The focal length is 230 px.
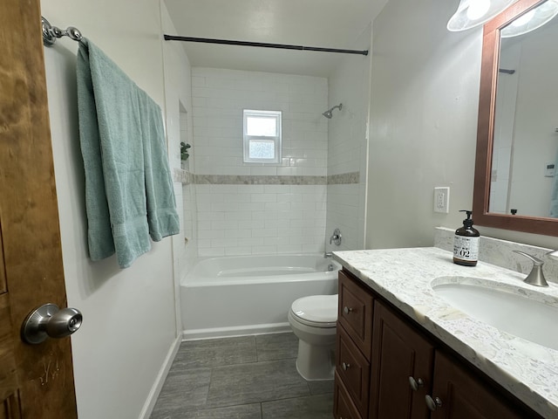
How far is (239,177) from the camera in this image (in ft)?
9.02

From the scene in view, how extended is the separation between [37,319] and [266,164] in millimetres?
2495

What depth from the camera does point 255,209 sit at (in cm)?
282

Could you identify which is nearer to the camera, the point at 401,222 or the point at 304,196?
the point at 401,222

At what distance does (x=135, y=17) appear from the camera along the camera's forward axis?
1.22m

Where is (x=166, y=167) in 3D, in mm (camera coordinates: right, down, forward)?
(-598, -224, 1229)

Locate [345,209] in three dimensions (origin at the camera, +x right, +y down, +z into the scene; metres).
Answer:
(0.68, 0.00, 2.36)

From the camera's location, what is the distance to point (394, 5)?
1.54 meters

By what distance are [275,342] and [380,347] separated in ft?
4.47

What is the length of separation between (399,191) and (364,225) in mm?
511

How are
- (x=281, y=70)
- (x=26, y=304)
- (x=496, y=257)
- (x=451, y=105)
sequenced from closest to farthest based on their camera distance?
(x=26, y=304)
(x=496, y=257)
(x=451, y=105)
(x=281, y=70)

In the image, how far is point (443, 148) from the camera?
1.19m

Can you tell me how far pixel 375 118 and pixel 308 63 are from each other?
1141 millimetres

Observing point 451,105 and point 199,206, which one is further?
point 199,206

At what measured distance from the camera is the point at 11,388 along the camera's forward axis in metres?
0.38

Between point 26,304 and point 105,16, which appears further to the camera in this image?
point 105,16

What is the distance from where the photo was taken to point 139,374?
120 cm

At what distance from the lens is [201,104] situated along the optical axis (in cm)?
259

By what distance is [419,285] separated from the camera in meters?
0.73

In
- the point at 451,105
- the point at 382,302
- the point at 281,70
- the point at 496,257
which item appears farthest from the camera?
the point at 281,70

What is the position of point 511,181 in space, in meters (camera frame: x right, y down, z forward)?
(0.90, -0.11, 0.90)

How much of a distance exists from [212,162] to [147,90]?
4.36ft

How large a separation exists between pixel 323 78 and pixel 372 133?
4.54 feet
